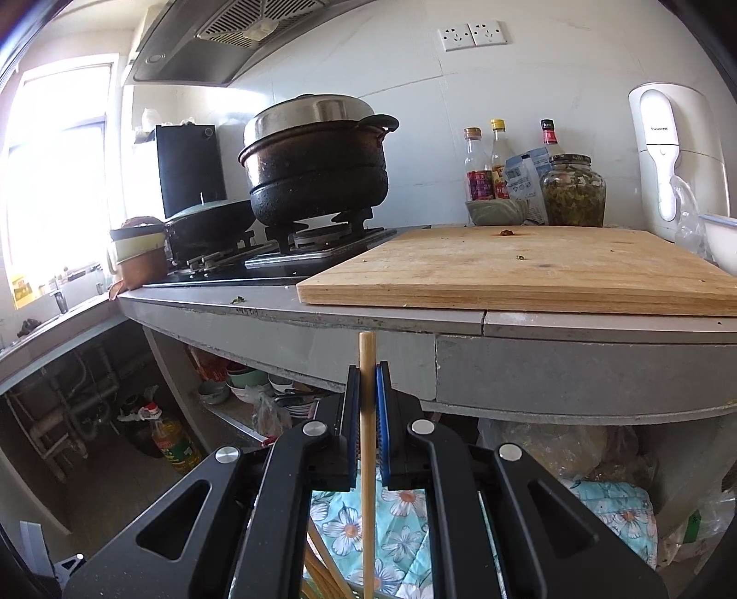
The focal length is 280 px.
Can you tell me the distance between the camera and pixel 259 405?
2.192 feet

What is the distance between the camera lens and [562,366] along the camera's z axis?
144 mm

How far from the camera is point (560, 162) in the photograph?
356 millimetres

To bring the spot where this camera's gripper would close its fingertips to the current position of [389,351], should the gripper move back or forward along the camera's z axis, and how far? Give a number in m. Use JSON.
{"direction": "forward", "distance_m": 0.077}

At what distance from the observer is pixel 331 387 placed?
252mm

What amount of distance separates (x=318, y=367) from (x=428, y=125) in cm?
66.8

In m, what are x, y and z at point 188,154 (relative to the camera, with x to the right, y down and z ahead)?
(-0.726, -0.616, 0.877)

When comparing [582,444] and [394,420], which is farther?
[582,444]

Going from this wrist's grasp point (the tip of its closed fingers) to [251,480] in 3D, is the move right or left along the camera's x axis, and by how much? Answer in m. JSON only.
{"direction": "left", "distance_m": 0.034}

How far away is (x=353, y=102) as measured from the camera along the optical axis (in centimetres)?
40.3

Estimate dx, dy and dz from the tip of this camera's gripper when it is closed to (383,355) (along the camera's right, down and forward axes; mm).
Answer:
(12, 1, 81)

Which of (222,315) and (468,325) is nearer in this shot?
(468,325)

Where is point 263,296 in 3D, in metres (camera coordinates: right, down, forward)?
(-0.116, -0.010, 0.308)

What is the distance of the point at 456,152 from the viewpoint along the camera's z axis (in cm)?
61.1

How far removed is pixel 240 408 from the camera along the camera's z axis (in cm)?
76.0

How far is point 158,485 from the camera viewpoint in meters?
0.798

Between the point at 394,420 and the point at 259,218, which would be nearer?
the point at 394,420

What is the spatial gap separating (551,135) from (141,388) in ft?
6.152

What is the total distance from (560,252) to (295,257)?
1.229ft

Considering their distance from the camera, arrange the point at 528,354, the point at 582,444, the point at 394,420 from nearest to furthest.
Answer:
the point at 394,420 → the point at 528,354 → the point at 582,444

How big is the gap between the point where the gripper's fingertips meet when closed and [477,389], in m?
0.094

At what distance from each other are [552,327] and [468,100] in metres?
0.671

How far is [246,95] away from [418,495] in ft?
4.404

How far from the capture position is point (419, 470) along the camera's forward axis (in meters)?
0.068

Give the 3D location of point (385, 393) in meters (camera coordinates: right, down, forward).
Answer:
(0.007, 0.033, 0.100)

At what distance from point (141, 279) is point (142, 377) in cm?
75.2

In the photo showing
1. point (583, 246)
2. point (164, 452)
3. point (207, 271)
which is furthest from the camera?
point (164, 452)
